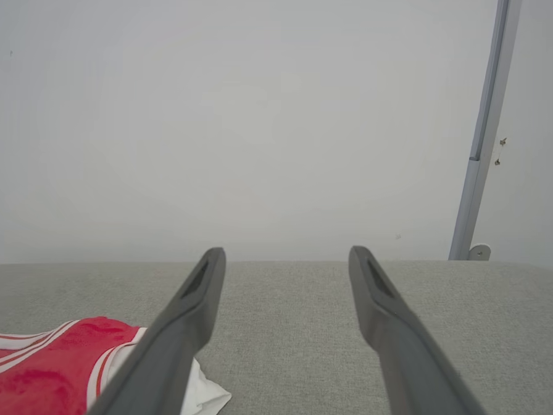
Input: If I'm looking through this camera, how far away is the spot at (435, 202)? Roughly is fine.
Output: 57 cm
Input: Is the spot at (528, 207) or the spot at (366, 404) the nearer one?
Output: the spot at (366, 404)
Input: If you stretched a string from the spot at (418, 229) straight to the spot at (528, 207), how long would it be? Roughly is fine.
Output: 25 cm
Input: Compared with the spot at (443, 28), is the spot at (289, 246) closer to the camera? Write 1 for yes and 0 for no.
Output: 0
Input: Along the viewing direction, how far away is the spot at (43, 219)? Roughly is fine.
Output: 64 cm
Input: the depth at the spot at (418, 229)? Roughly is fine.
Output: 60 cm
